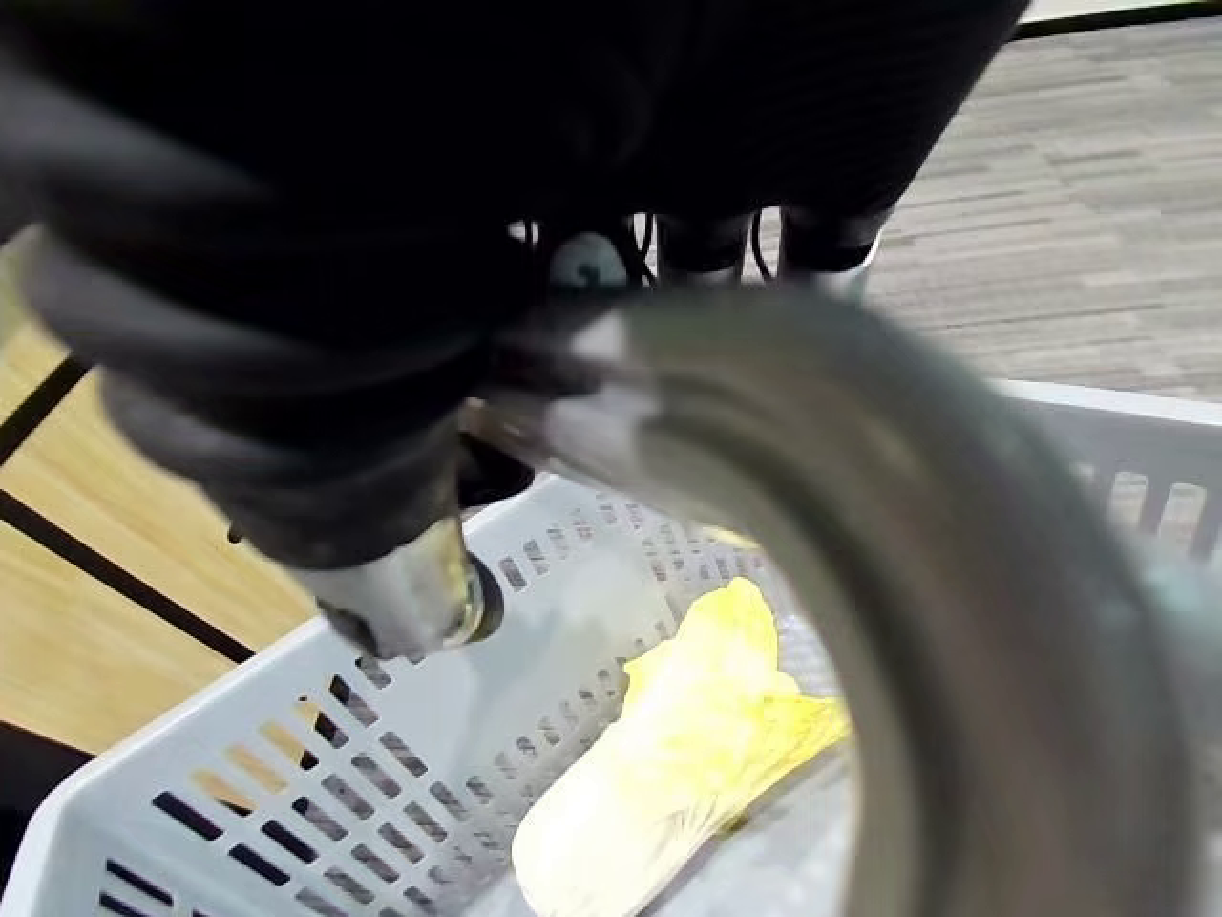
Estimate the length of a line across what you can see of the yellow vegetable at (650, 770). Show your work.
Physical size ≈ 14.5 cm
Opposite edges: (520, 882), (777, 663)
Apparent size = √((777 − 520)² + (882 − 663)²) = 338 px
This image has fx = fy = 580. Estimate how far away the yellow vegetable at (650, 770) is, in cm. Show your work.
Distance = focal length × physical size / apparent size = 580 × 14.5 / 338 = 24.9 cm
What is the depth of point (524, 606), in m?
0.248
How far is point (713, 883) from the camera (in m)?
0.245
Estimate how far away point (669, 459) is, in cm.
7.5
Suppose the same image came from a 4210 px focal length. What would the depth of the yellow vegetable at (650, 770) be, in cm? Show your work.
Distance = focal length × physical size / apparent size = 4210 × 14.5 / 338 = 180.6 cm
